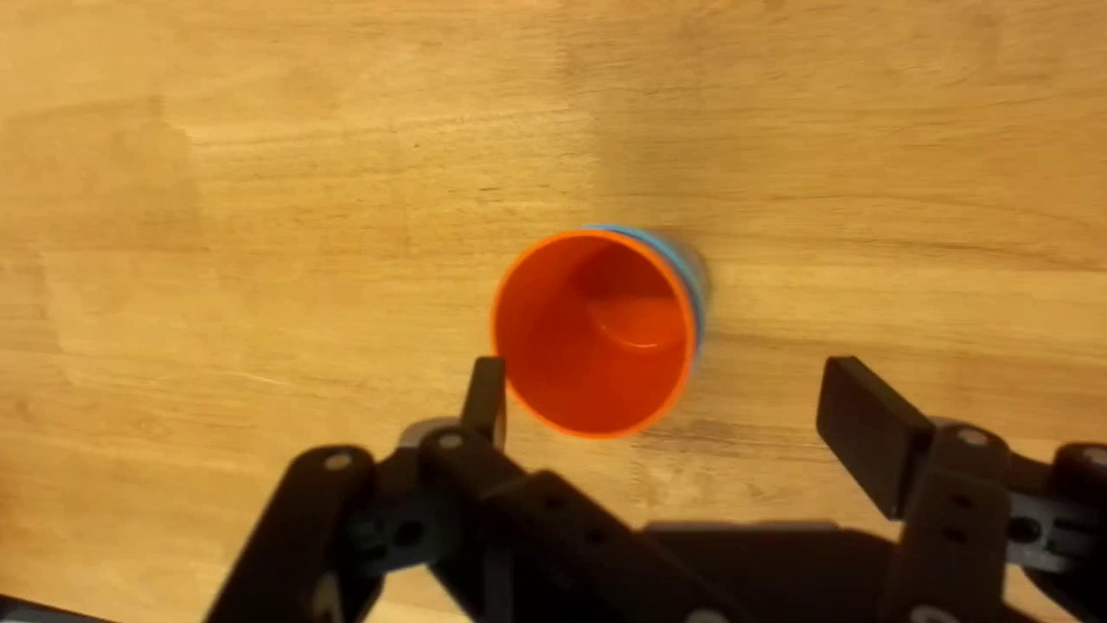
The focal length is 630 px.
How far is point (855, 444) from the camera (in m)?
0.148
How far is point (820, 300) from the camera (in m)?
0.299
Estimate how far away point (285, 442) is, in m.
0.419
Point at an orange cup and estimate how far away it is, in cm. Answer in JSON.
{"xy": [596, 332], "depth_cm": 32.0}
